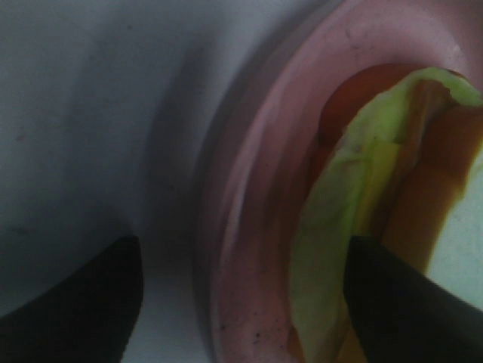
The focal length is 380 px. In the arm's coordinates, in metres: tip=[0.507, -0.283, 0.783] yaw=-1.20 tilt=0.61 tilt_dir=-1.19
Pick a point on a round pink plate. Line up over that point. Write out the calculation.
Round pink plate: at (256, 189)
Going straight down, the gripper lands at: (208, 238)
Offset right in the image ≈ 0.022 m
Offset up in the image ≈ 0.014 m
Image right, in the arm's axes = (cos(yaw), sin(yaw)) = (cos(-1.20), sin(-1.20)) = (0.362, -0.932)
Image up, in the arm's axes = (-sin(yaw), cos(yaw)) = (0.932, 0.362)
Move = offset right · image right + offset up · image up = 0.022 · (0.362, -0.932) + 0.014 · (0.932, 0.362) = (0.021, -0.015) m
Target = tip + move = (0.507, -0.283) + (0.021, -0.015) = (0.528, -0.298) m
Distance to move = √(0.021² + (-0.015)²) = 0.026 m
Lined up to begin with (within 0.02 m)? 0.026 ≥ 0.02, so no
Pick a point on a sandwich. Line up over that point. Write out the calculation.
Sandwich: at (355, 197)
Going straight down, the gripper lands at: (208, 238)
Offset right in the image ≈ 0.051 m
Offset up in the image ≈ 0.012 m
Image right, in the arm's axes = (cos(yaw), sin(yaw)) = (cos(-1.20), sin(-1.20)) = (0.362, -0.932)
Image up, in the arm's axes = (-sin(yaw), cos(yaw)) = (0.932, 0.362)
Move = offset right · image right + offset up · image up = 0.051 · (0.362, -0.932) + 0.012 · (0.932, 0.362) = (0.030, -0.043) m
Target = tip + move = (0.507, -0.283) + (0.030, -0.043) = (0.537, -0.326) m
Distance to move = √(0.030² + (-0.043)²) = 0.052 m
Lined up to begin with (within 0.02 m)? 0.052 ≥ 0.02, so no
